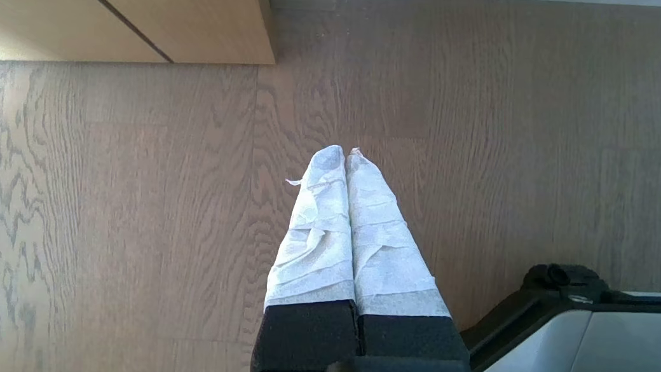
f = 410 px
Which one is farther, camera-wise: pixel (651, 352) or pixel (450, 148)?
Pixel (450, 148)
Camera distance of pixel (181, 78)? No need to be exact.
63 centimetres
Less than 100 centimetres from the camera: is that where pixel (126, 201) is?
Yes
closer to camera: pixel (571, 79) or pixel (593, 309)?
Pixel (593, 309)
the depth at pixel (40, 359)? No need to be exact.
63 centimetres
